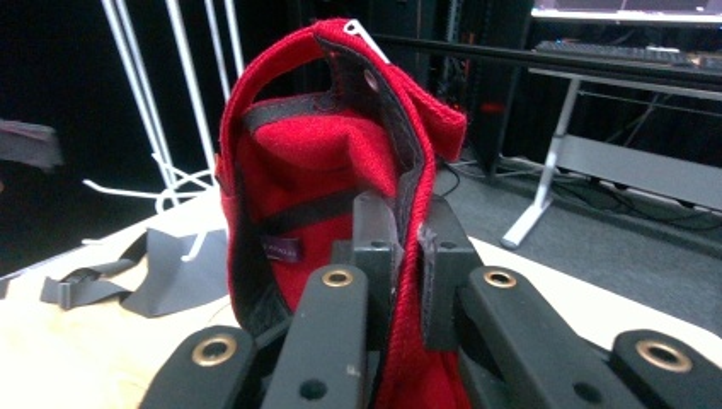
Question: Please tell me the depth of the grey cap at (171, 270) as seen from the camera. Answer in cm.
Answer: Approximately 48.1 cm.

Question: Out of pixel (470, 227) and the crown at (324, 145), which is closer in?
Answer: The crown at (324, 145) is closer.

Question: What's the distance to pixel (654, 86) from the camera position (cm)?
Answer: 93.0 cm.

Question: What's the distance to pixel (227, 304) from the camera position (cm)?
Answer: 48.5 cm from the camera.

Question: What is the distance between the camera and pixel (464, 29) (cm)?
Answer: I'd say 192.3 cm.

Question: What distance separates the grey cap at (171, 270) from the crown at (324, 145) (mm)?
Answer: Estimated: 442 mm.

